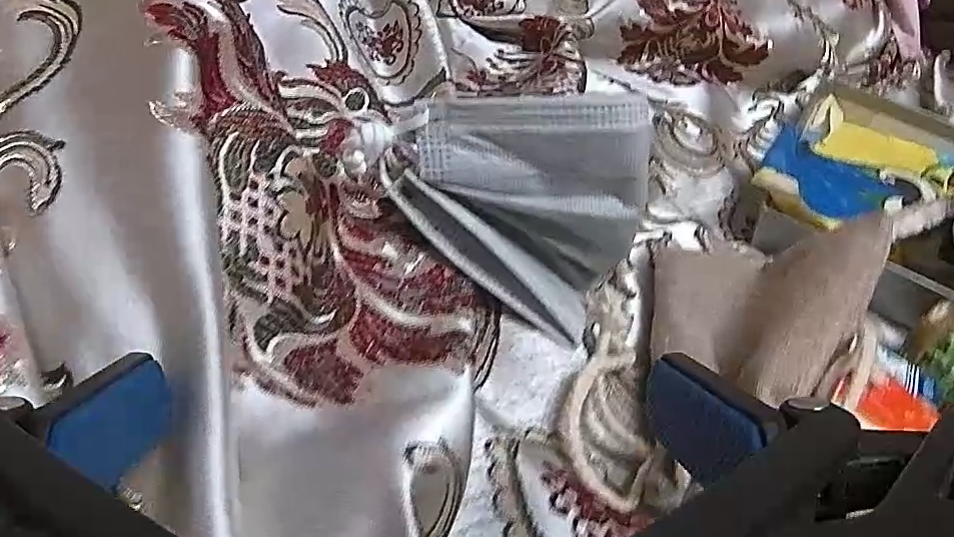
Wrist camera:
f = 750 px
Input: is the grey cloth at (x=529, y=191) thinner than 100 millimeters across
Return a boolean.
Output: true
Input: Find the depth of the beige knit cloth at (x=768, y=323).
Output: 236 millimeters
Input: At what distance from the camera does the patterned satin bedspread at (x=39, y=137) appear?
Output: 176 millimeters
